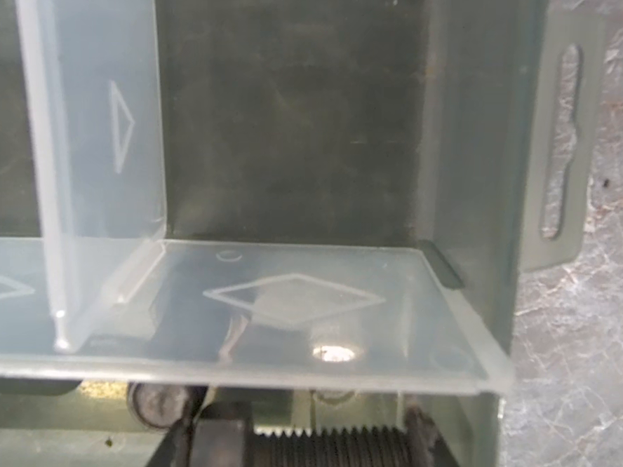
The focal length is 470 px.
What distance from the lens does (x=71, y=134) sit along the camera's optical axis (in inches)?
2.84

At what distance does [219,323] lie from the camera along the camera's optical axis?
0.091 m

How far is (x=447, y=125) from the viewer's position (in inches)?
4.45

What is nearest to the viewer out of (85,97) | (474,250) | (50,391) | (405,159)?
(85,97)

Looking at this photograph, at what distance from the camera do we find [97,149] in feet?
0.267

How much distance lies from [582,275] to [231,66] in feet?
0.361

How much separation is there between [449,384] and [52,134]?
0.228ft

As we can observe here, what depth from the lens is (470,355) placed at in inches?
3.32

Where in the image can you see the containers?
(264, 334)

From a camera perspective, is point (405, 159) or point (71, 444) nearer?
point (405, 159)

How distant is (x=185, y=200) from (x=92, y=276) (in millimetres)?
47

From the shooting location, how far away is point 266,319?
9.3cm

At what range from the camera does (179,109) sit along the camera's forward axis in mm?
120

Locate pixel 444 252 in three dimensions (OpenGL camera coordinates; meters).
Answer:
(0.032, -0.003, -0.118)

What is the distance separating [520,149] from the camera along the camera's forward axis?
3.14 inches

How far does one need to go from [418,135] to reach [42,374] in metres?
0.095

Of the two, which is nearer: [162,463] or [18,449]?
[162,463]

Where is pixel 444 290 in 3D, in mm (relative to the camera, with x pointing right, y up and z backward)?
(29, -11, -106)
